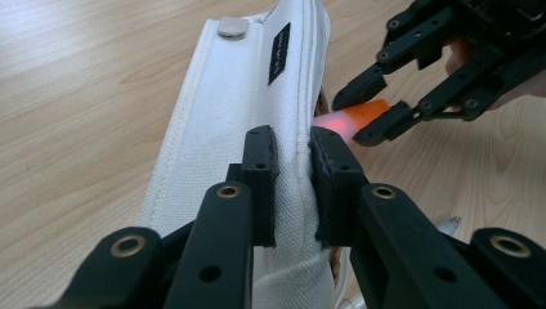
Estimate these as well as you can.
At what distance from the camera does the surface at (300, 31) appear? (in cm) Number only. 16.1
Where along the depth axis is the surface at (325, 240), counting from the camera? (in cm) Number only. 9.1
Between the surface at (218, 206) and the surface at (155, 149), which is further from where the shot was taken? surface at (155, 149)
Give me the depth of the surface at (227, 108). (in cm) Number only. 20.8
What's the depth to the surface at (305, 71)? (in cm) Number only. 14.2
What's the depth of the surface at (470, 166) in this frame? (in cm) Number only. 25.7
